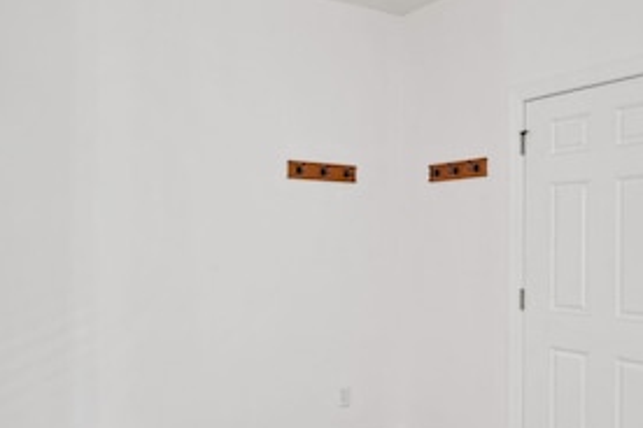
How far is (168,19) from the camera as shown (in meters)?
3.59

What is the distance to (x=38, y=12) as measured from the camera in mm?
3258

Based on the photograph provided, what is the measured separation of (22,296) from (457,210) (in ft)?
7.46

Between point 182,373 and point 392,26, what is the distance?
242cm

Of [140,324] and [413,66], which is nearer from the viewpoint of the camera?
[140,324]

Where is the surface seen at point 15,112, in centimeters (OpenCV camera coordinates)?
(-138, -45, 319)

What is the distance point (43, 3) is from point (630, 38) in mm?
2624

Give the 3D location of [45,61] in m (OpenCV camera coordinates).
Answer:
(-1.27, -0.70, 3.27)

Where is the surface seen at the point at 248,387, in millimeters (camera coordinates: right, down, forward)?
(-393, 938, 3762)

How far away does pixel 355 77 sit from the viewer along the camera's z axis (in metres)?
4.21

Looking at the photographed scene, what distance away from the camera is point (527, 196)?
3.50 metres

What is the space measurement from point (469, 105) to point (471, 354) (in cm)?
136

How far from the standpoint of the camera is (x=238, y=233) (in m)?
3.78

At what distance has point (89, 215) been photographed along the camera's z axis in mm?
3344

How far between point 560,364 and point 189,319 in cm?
184

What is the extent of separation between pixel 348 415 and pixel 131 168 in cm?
189

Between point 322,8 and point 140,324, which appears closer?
point 140,324

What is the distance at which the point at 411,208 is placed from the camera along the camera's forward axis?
4.28 meters

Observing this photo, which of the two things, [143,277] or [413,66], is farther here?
[413,66]

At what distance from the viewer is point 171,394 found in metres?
3.53

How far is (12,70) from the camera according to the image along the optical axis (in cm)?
319
